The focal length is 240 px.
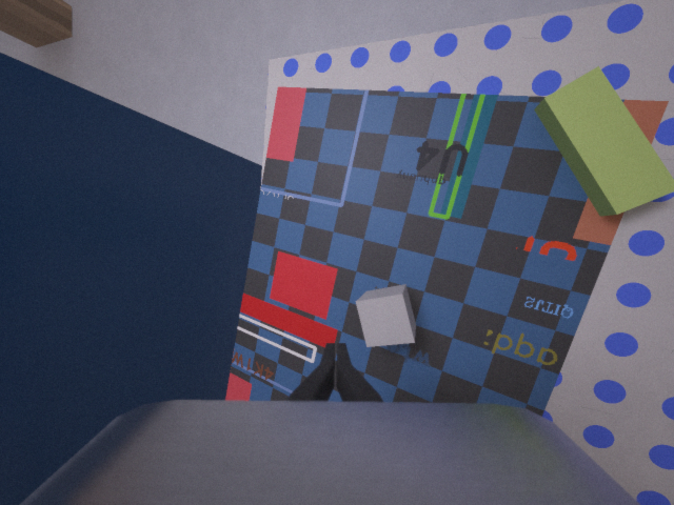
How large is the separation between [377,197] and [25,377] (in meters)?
0.575

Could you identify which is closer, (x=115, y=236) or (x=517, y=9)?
(x=115, y=236)

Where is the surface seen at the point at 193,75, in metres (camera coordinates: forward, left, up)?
(1.190, 0.727, 0.897)

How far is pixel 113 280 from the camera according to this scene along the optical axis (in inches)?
17.31

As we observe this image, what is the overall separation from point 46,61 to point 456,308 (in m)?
2.886

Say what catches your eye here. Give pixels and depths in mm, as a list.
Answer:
- cube (387, 317): 180 mm
- block (603, 145): 148 mm

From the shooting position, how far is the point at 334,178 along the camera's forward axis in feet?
0.742

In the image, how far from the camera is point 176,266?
551mm

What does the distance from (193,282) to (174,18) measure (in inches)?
58.72

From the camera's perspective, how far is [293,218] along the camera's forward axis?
245 mm

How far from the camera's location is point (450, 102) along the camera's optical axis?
0.189 metres

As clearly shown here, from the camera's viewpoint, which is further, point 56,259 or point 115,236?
point 115,236

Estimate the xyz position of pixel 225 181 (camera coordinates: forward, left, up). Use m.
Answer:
(0.651, 0.308, 0.197)

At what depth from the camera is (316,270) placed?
0.240 meters

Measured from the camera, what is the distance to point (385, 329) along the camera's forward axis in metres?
0.181

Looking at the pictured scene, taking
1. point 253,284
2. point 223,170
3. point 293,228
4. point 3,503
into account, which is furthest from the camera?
point 223,170

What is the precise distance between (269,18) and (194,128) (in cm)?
61.2

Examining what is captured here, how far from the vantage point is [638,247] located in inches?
6.20
